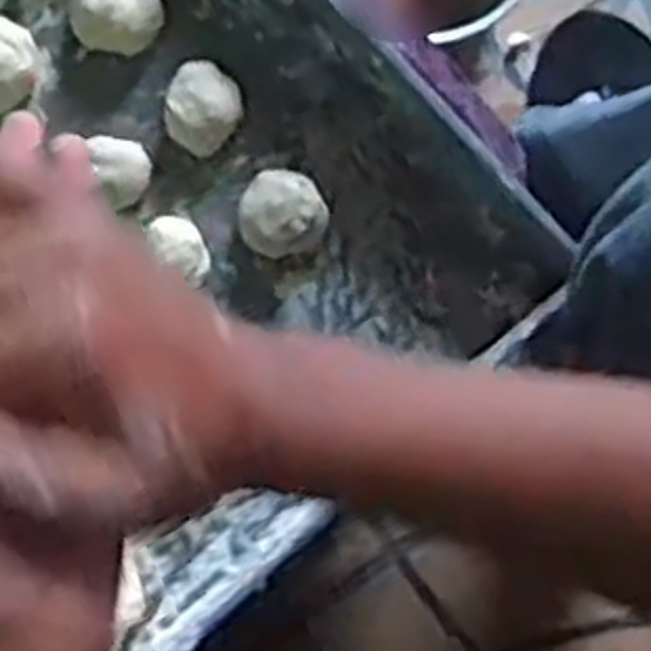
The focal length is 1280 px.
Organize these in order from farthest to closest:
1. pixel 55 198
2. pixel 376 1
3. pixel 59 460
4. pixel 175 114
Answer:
pixel 376 1 > pixel 175 114 > pixel 55 198 > pixel 59 460

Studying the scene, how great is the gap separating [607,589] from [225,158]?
0.322 meters

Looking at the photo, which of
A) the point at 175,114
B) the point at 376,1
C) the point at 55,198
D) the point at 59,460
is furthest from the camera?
the point at 376,1

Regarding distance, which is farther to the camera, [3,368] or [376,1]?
[376,1]

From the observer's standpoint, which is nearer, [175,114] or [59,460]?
[59,460]

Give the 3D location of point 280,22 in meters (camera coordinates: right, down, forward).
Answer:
(-0.023, -0.158, 0.659)

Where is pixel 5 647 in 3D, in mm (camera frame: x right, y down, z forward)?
(-83, 83, 335)

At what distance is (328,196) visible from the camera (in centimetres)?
65.8

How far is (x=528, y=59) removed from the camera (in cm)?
95.7

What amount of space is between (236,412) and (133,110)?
317 millimetres

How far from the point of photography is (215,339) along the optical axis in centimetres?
38.6

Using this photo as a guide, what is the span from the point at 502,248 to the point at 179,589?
23.2cm

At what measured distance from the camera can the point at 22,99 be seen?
25.32 inches

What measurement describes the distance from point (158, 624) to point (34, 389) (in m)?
0.314

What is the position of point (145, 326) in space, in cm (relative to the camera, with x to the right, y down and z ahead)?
(-5.1, 0.0, 36.2)

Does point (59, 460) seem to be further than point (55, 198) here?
No

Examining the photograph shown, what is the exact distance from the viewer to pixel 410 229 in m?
0.659

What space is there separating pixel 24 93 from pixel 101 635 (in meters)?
0.360

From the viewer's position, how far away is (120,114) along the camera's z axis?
649mm

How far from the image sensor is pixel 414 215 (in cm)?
65.8

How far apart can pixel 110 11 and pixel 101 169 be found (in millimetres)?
81

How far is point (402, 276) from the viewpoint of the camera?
65.8cm

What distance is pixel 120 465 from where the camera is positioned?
0.345m
